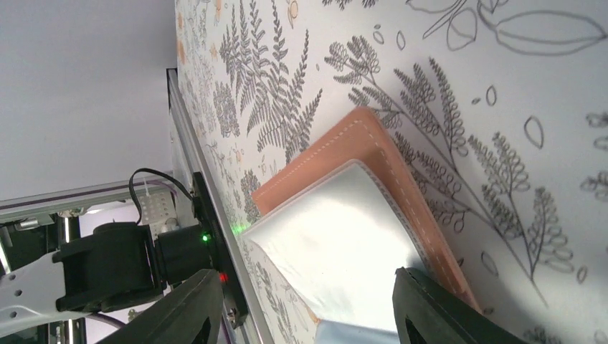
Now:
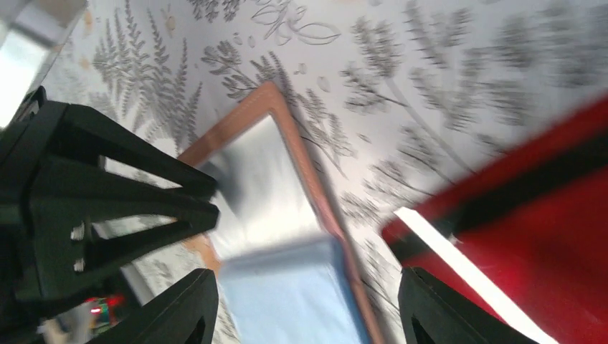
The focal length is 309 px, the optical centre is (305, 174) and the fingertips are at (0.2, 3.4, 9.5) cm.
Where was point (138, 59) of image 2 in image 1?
[257, 52]
